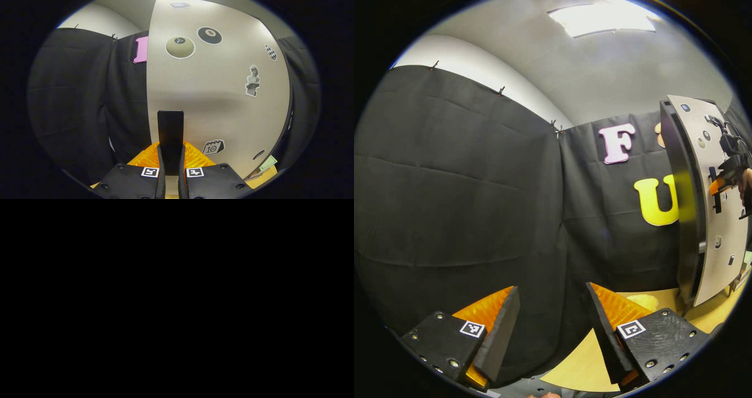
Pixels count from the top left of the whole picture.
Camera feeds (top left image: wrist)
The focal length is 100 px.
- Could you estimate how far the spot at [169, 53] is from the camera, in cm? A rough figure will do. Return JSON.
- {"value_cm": 15}
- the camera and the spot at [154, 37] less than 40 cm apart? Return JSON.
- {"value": true}
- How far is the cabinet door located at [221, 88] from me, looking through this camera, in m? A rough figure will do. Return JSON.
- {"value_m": 0.16}
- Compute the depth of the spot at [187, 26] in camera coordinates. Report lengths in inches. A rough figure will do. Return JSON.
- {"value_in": 6}
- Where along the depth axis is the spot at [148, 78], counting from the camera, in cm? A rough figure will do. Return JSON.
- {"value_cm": 15}
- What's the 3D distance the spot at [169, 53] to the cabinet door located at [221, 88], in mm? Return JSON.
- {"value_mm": 114}
